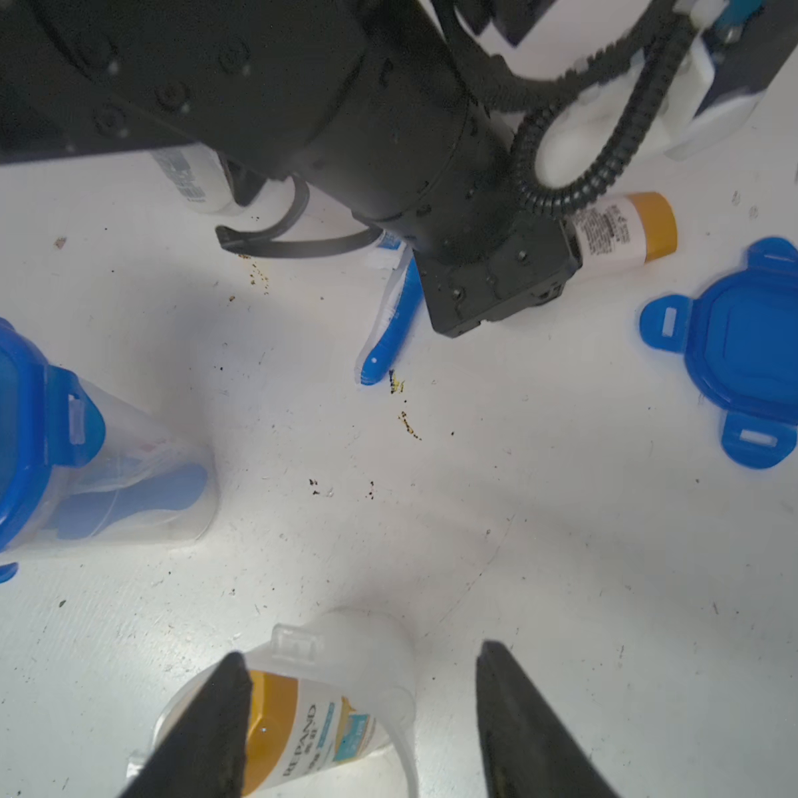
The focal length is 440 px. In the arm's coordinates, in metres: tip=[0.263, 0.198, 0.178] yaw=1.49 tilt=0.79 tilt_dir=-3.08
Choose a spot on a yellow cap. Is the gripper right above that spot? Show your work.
Yellow cap: at (652, 206)
Where the gripper would land: (385, 613)
Error right in the picture ≈ 0.160 m
Error up in the picture ≈ 0.208 m
Picture right, in the arm's axes = (cos(yaw), sin(yaw)) = (cos(1.49), sin(1.49)) = (0.081, 0.997)
Picture up, in the arm's axes = (-sin(yaw), cos(yaw)) = (-0.997, 0.081)
Move = error right × picture right + error up × picture up = 0.160 × (0.081, 0.997) + 0.208 × (-0.997, 0.081) = (-0.194, 0.176) m
New position = tip + move = (0.263, 0.198) + (-0.194, 0.176) = (0.069, 0.374) m
Length of the move = √((-0.194)² + 0.176²) = 0.262 m
Lined up (within 0.02 m)? 0.262 ≥ 0.02, so no
